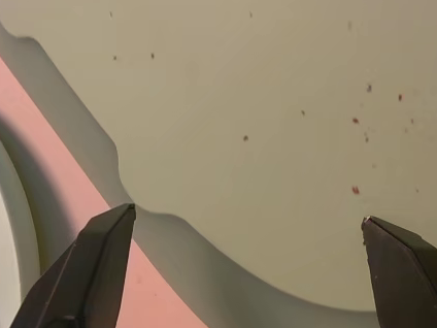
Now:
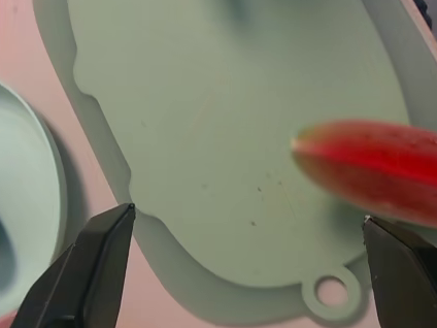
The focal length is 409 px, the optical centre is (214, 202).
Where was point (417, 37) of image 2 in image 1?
out of view
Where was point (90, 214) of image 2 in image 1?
[73, 230]
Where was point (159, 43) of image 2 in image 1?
out of view
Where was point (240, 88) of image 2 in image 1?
out of view
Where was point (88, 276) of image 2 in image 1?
on the gripper
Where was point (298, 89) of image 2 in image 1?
out of view
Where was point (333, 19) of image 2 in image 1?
out of view
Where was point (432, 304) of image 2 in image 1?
on the gripper
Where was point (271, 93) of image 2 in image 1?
out of view
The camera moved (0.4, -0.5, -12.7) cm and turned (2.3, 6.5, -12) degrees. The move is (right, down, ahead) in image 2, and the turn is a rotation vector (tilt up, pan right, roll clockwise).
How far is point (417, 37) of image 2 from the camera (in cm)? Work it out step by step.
Same point in image 1: out of view, so can't triangulate
Depth by eye ~ 22.2 cm
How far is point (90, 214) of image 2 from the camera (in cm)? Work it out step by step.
Same point in image 1: (73, 230)
Lens distortion: small
Without the rotation = (73, 230) rotated by (-2.3, -6.5, 12) degrees = (14, 212)
Disparity in x = 14 - 90 = -76 px
Pixels from centre = 14 - 214 = -200 px
Depth = (focal length * move right - pixels from centre * move ahead) / disparity = (409 * 0.4 - (-200) * (-12.7)) / (-76) = (163.6 - 2540) / (-76) = -2376.4 / (-76) = 31.3 cm
